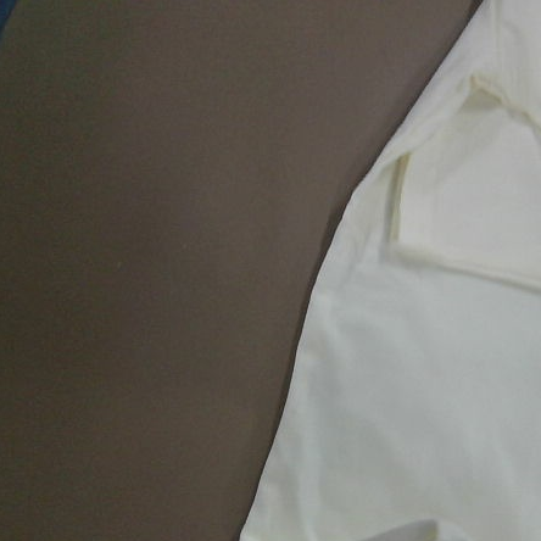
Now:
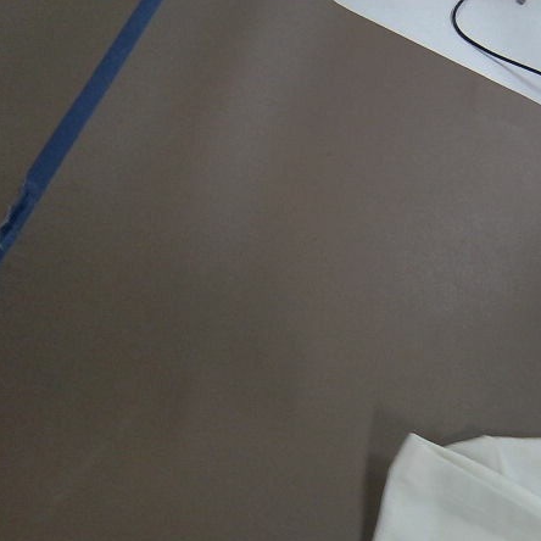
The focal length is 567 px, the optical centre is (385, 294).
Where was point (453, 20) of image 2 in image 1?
out of view
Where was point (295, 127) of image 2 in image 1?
out of view
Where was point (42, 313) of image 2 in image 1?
out of view
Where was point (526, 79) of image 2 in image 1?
out of view
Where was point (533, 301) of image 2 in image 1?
out of view
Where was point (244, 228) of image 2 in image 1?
out of view
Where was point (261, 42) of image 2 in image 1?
out of view
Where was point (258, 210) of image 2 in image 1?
out of view
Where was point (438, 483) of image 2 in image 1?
out of view
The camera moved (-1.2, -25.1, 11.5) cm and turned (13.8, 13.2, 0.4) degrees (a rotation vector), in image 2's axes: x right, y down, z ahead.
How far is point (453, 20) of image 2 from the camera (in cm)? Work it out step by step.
Match in image 1: out of view, so can't triangulate
Depth ≈ 56.3 cm
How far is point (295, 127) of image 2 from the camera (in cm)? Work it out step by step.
Match in image 1: out of view, so can't triangulate
Depth ≈ 31.9 cm
